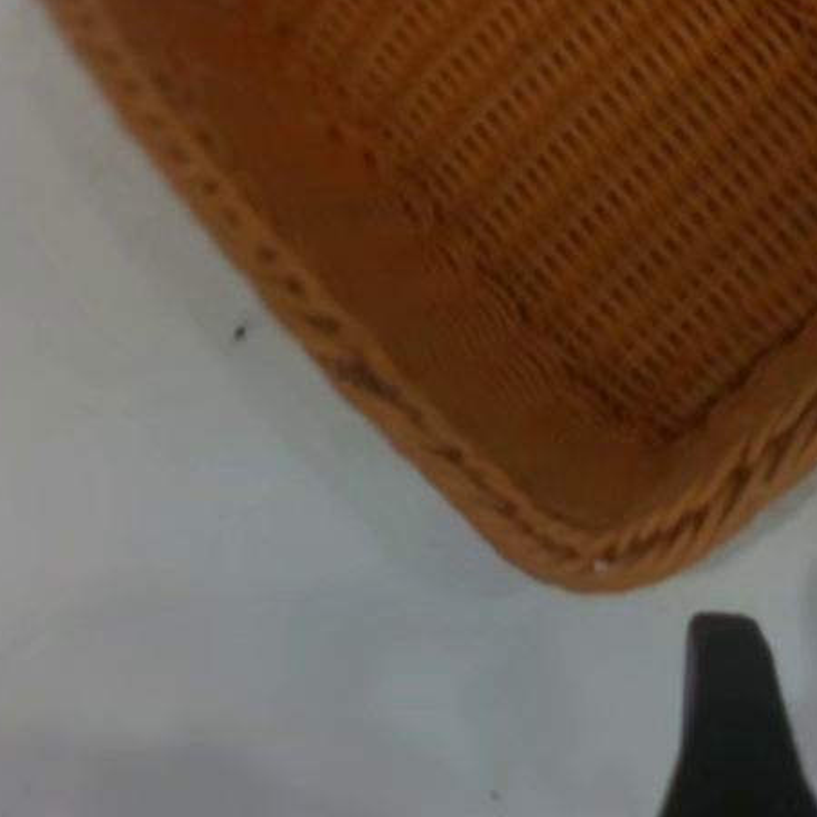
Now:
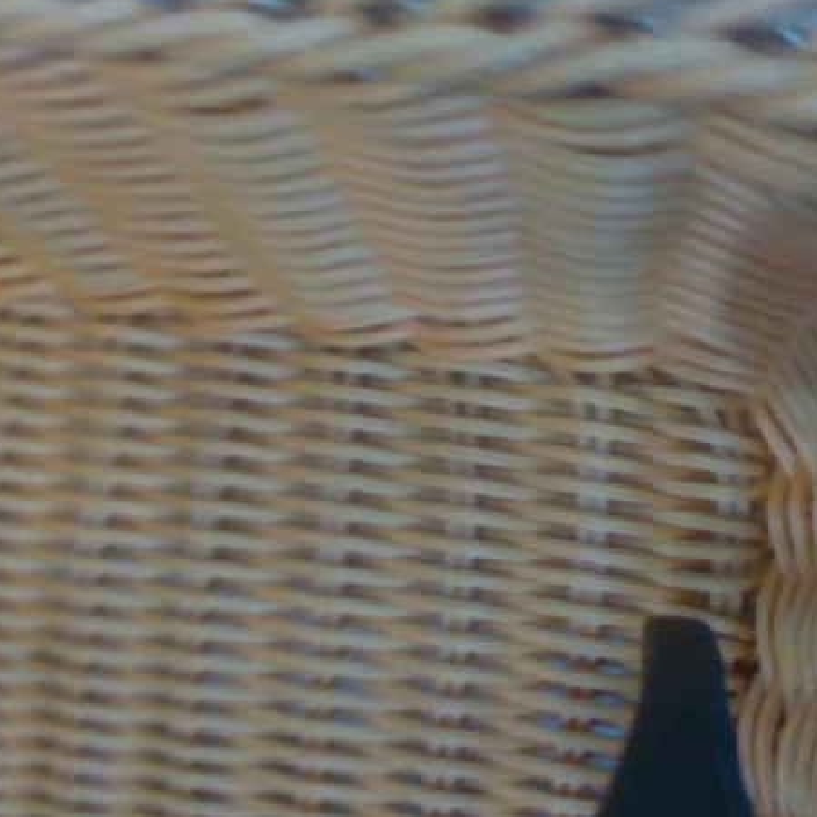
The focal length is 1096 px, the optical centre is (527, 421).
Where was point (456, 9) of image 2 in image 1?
out of view
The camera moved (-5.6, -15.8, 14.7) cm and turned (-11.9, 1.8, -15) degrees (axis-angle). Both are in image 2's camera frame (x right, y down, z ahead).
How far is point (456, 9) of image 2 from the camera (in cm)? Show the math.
In image 1: out of view, so can't triangulate
Depth: about 11.5 cm
